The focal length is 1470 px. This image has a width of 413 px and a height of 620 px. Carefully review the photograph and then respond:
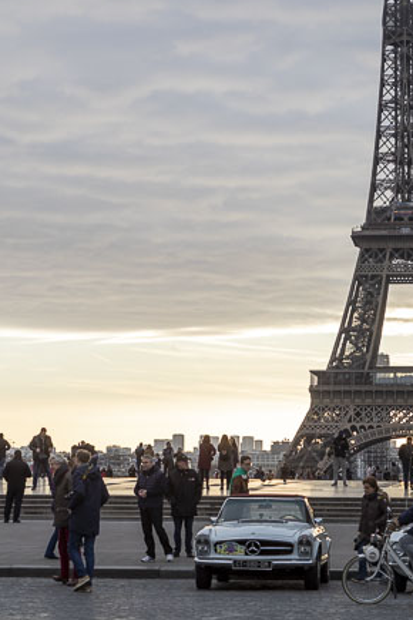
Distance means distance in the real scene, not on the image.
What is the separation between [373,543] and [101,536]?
9869 millimetres

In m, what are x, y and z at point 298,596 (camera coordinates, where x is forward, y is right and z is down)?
(18.32, 1.13, 3.51)

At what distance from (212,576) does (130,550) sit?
5613mm

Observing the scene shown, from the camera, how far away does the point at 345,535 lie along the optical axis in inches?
1155

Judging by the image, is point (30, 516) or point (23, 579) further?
point (30, 516)

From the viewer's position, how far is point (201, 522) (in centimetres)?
3334

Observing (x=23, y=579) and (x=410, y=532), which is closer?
(x=410, y=532)

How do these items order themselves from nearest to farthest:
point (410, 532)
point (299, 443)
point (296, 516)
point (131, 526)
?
1. point (410, 532)
2. point (296, 516)
3. point (131, 526)
4. point (299, 443)

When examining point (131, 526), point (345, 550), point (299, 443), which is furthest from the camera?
point (299, 443)

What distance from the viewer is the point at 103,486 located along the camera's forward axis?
1844cm

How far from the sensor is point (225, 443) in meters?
44.0

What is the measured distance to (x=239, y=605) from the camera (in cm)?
1704

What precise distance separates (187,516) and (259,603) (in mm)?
6838

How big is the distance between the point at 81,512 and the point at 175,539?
6.30m

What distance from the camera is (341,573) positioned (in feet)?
69.7

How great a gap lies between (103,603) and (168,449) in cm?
2175

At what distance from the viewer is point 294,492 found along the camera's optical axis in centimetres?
4163

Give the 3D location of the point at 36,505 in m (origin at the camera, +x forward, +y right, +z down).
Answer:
(36.63, -4.20, 4.80)

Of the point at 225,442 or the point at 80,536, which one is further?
the point at 225,442

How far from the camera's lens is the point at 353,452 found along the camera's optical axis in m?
77.3

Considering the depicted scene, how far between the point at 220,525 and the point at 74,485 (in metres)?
2.31

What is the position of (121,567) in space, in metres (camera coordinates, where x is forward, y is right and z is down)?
(21.19, -1.21, 3.66)

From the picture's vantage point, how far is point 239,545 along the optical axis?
18882 millimetres
